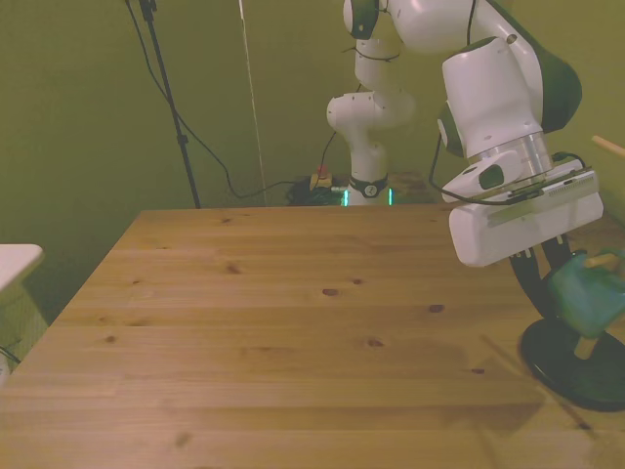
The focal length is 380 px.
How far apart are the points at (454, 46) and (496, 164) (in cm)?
30.9
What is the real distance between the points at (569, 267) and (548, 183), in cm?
10.6
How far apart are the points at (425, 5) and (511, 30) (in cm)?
13.8
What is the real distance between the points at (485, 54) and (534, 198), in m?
0.177
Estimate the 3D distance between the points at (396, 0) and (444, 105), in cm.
25.7
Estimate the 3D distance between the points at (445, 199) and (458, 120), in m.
0.098
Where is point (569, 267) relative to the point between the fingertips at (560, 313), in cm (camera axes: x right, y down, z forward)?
0.9, -5.6, -0.5
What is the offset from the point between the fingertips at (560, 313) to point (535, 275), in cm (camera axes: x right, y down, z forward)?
-3.9, -4.8, -1.6
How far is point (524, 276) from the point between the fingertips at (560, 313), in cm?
6.8
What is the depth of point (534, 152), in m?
0.426
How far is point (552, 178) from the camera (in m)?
0.459
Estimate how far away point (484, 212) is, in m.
0.439
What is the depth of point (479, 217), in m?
0.430
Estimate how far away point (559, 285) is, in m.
0.476
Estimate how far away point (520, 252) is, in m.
0.449
